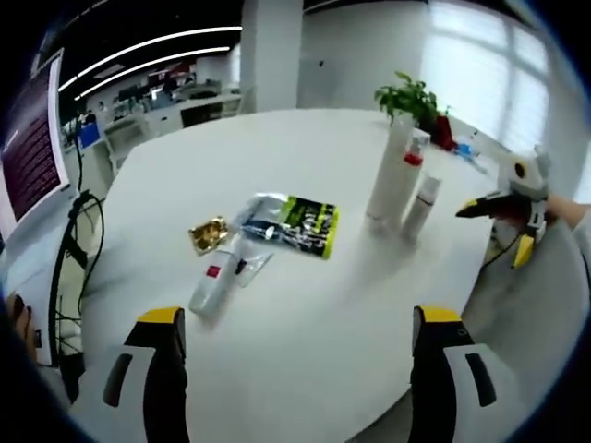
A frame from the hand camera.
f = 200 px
Which of the green-and-black sachet at (297,222) or the small white bottle at (423,205) is the shorter distance from the camera? Use a full sentence. Between the green-and-black sachet at (297,222) and the small white bottle at (423,205), the one closer to the camera is the small white bottle.
Which of the gold packet at (208,233) or the tall white tube at (388,175) is the shorter distance from the camera? Use a full sentence. Between the gold packet at (208,233) and the tall white tube at (388,175), the one closer to the camera is the tall white tube.
Which of the red label at (213,271) or the round white table at (305,351) is the shorter distance from the camera? Use a full sentence. Between the red label at (213,271) and the round white table at (305,351), the one closer to the camera is the round white table.
Which of the red collar at (413,160) or the potted plant at (413,98) is the shorter distance from the camera? Use a full sentence. Between the red collar at (413,160) and the potted plant at (413,98), the one closer to the camera is the red collar.
Which of pixel (425,268) or pixel (217,352) is the shorter distance from the camera? Use a full sentence. Between pixel (425,268) and pixel (217,352), the one closer to the camera is pixel (217,352).
Which of pixel (283,108) or pixel (317,300) is the shorter distance from the camera? Use a full sentence. Between pixel (283,108) and pixel (317,300), the one closer to the camera is pixel (317,300).
Can you measure the tall white tube at (388,175) to pixel (217,352)? Use a full sentence. Taking depth into account, the tall white tube at (388,175) and pixel (217,352) are 29.3 centimetres apart.
